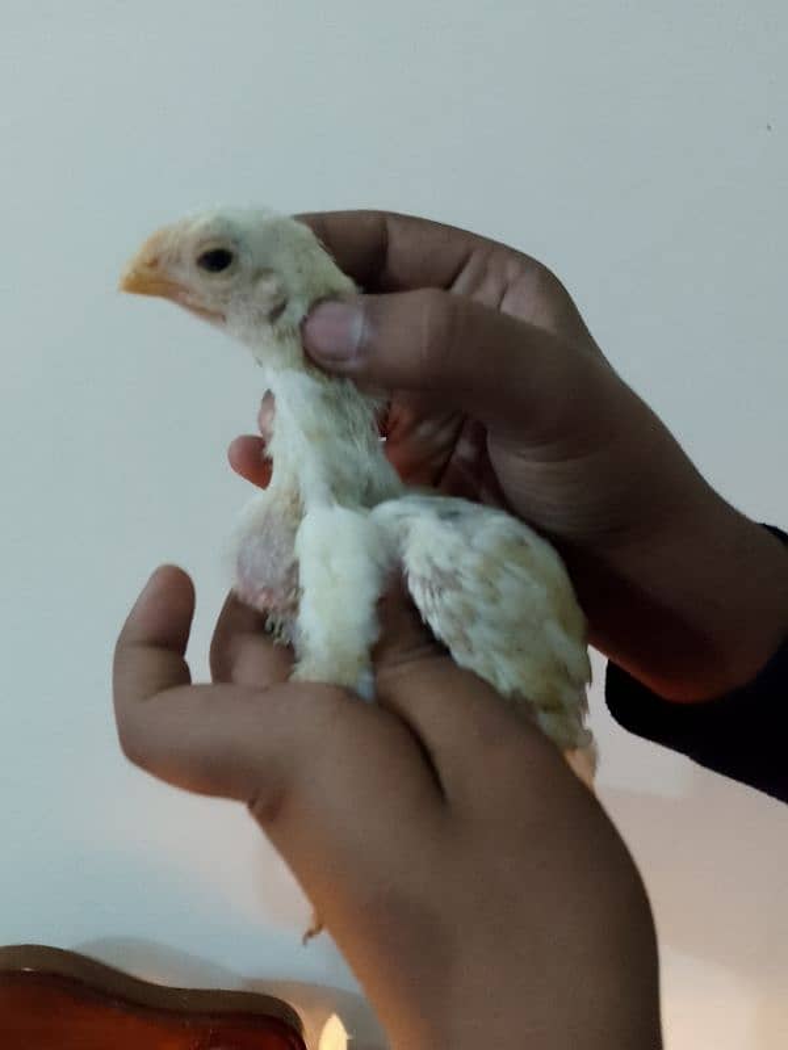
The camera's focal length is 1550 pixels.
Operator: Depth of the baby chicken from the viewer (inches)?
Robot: 13.1 inches
